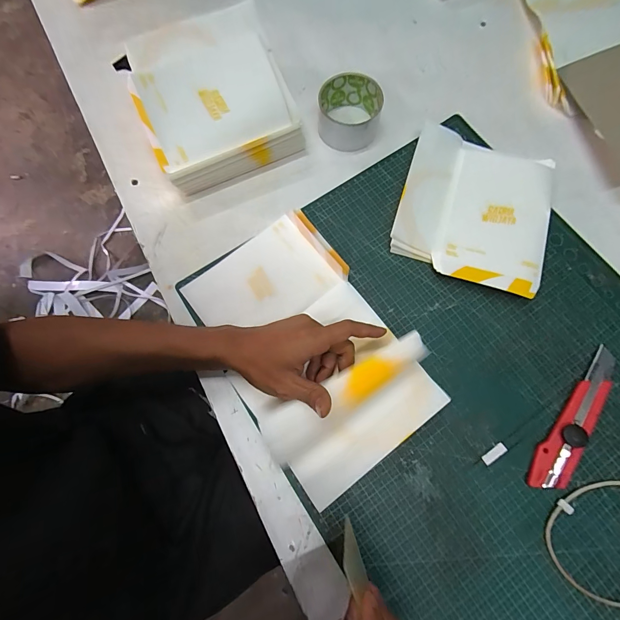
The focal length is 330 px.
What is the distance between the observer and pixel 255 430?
35.9 cm

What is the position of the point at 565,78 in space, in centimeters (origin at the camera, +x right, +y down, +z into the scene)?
(36.9, -33.5, 47.7)

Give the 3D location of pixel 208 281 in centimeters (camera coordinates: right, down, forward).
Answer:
(-12.3, -3.4, 40.1)

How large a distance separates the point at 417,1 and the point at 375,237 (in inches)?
16.48

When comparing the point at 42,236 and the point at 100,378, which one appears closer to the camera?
the point at 100,378

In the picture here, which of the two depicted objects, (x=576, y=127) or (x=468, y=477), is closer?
(x=468, y=477)

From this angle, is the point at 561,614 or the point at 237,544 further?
the point at 237,544

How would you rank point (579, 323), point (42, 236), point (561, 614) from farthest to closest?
point (42, 236)
point (579, 323)
point (561, 614)

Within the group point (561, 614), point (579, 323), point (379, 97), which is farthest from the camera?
point (379, 97)

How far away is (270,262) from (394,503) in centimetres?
29.7

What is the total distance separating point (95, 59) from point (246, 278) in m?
0.453

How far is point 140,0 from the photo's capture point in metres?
0.558

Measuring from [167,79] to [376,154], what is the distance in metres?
0.280

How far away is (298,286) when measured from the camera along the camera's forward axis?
15.63 inches

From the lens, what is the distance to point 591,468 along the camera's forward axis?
34.3 cm

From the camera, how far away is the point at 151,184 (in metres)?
0.447

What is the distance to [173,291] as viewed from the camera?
1.334 ft

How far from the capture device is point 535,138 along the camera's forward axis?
0.442 metres

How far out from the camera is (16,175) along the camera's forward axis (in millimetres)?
1370

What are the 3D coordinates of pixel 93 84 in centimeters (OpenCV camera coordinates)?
(-33.1, -34.4, 50.5)

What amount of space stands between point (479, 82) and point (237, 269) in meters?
0.424

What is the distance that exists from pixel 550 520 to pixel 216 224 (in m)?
0.492

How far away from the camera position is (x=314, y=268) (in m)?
0.396
